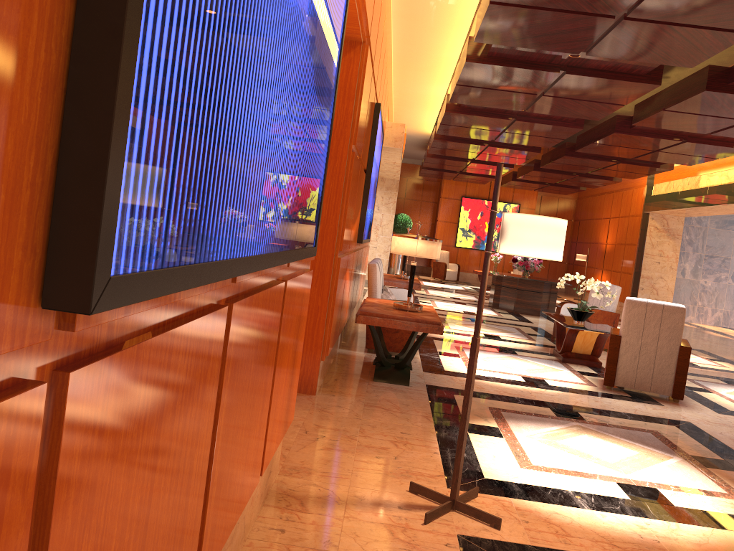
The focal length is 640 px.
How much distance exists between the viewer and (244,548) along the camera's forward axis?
2427mm

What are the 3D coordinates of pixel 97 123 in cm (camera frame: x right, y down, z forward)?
(-29, -14, 69)

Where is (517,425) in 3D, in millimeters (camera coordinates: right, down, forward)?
(1103, 1283, 4642)

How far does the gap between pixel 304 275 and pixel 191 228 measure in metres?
1.83

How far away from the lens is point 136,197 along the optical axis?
0.79 metres

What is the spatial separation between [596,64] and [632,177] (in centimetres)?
845

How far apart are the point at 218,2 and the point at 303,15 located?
0.77 meters

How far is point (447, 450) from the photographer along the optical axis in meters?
3.89

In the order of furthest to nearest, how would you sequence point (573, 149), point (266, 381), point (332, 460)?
point (573, 149) → point (332, 460) → point (266, 381)

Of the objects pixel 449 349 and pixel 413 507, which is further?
pixel 449 349

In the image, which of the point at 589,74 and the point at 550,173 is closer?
the point at 589,74

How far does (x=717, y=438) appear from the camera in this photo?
5.06 meters

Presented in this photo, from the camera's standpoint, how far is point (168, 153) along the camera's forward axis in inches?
34.5

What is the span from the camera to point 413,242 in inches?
217

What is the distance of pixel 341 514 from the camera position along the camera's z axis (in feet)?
9.26

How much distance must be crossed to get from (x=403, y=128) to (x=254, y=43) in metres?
9.74

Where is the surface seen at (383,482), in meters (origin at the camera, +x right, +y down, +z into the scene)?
(0.08, 1.19, 3.25)

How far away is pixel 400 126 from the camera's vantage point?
35.5 ft

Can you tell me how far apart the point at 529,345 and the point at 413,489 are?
19.5 ft

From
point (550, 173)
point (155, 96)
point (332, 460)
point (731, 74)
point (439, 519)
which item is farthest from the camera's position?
point (550, 173)

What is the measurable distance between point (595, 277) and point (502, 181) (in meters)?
4.26

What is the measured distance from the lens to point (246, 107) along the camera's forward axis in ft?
4.13

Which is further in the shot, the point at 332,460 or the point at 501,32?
the point at 501,32
